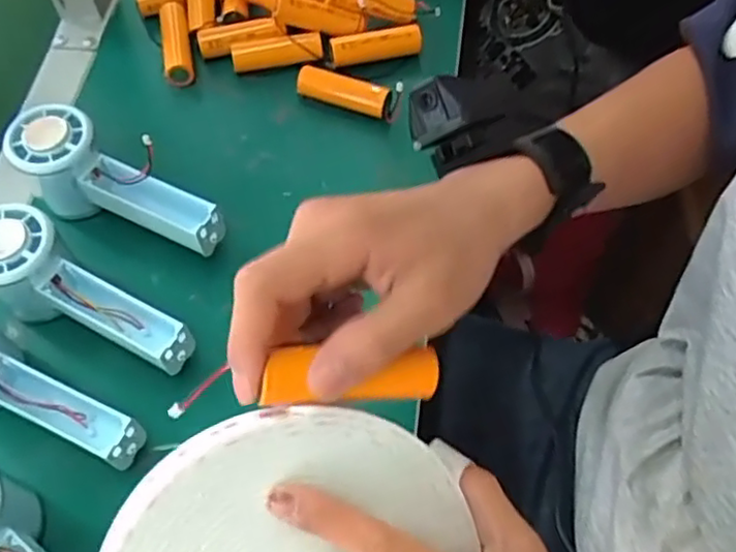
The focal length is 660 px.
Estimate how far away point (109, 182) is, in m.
0.42
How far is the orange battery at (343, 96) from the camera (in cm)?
50.4
